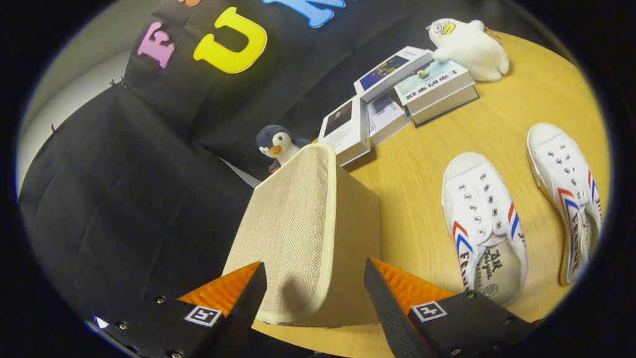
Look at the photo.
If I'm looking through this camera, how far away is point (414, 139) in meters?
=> Around 0.393 m.
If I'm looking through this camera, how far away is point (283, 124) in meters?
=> Around 0.932 m.
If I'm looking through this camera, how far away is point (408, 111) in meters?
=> Around 0.386 m.
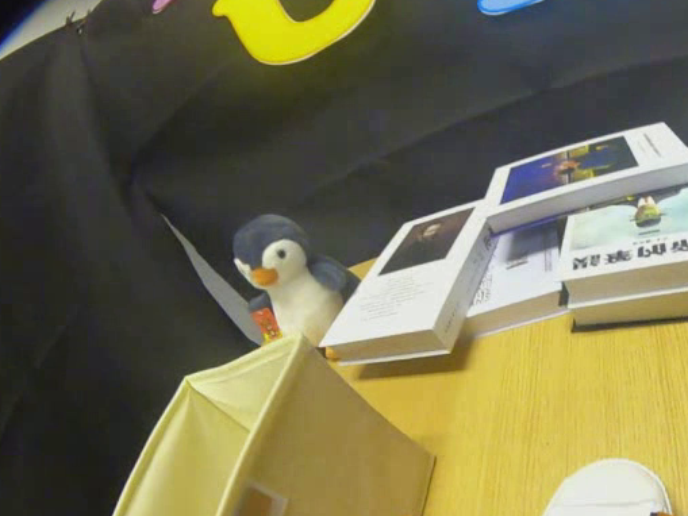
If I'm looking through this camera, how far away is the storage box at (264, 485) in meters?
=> Around 0.223 m.
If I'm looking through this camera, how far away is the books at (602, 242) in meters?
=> Around 0.347 m.
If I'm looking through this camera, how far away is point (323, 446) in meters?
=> Around 0.268 m.
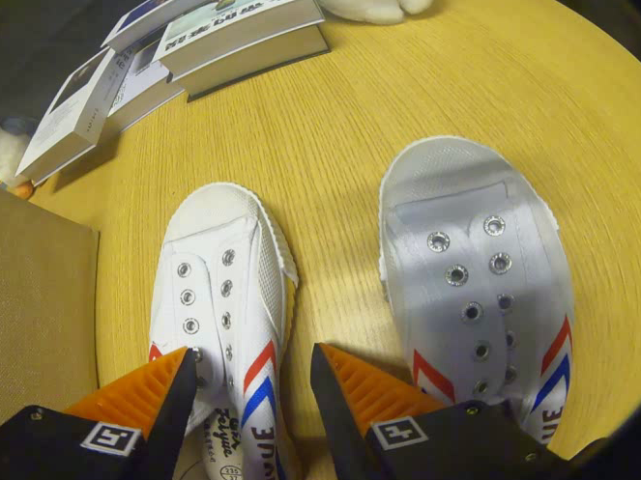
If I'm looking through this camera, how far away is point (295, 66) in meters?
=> Around 0.265 m.
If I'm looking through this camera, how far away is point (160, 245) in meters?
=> Around 0.236 m.
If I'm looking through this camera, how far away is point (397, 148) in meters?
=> Around 0.204 m.
